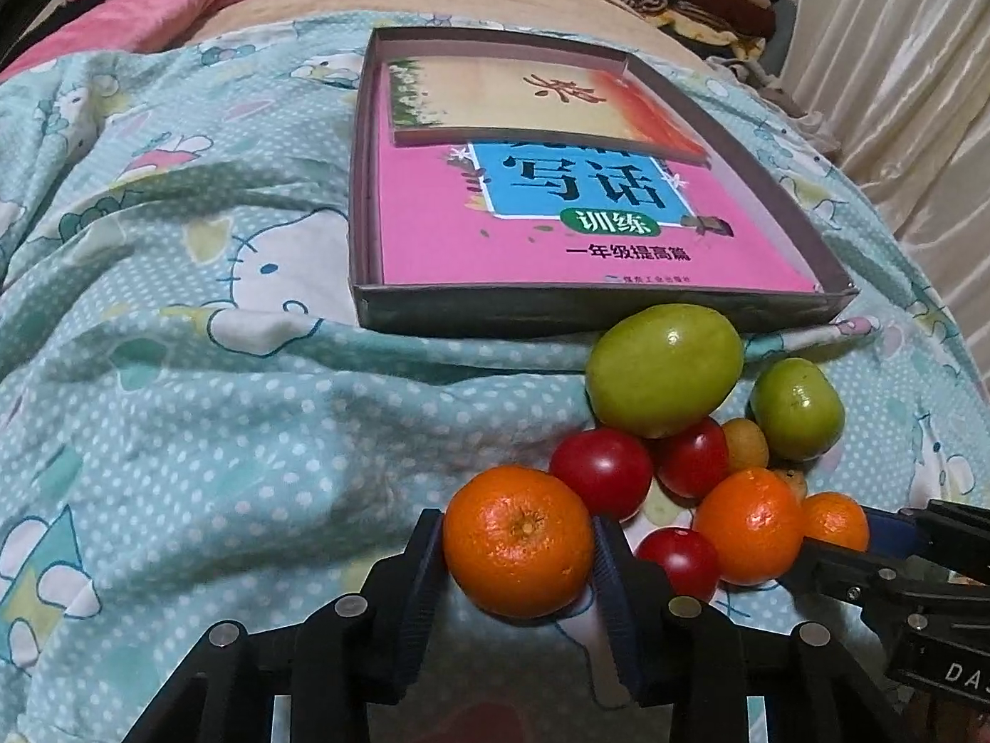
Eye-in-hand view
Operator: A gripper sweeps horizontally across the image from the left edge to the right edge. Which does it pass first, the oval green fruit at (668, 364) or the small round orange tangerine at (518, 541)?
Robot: the small round orange tangerine
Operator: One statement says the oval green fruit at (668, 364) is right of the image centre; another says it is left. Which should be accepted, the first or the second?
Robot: the first
